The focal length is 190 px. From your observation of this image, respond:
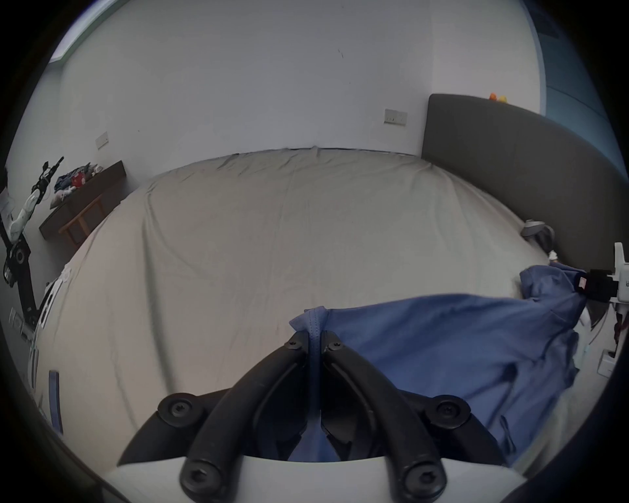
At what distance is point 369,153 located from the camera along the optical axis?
39.35 inches

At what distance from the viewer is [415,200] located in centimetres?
51.1

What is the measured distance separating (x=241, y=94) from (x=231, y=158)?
0.405 meters

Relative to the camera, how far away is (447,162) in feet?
2.893

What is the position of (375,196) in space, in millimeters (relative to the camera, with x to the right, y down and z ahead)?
(180, -164, 514)

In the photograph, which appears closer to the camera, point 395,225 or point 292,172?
point 395,225

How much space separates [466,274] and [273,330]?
35.9 centimetres

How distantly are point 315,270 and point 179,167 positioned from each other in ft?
4.191

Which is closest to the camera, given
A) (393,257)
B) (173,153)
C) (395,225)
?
(393,257)

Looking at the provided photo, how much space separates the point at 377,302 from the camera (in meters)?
0.255

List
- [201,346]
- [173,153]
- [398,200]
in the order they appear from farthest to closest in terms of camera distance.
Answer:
1. [173,153]
2. [398,200]
3. [201,346]

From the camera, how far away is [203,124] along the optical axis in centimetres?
82.8

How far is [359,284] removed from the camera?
28.2cm

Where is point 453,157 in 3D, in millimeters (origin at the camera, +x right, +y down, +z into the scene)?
(830, -569, 812)

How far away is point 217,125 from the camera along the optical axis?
85.4 cm

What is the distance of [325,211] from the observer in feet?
1.462

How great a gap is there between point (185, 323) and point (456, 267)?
0.485 m

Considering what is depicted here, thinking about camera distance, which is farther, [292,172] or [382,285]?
[292,172]

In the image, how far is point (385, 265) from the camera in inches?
12.22

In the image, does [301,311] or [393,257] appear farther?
[393,257]

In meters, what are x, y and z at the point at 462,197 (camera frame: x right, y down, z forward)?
(0.585, -0.219, 0.569)

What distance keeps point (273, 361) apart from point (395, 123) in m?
1.417

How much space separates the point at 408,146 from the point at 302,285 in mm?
1355
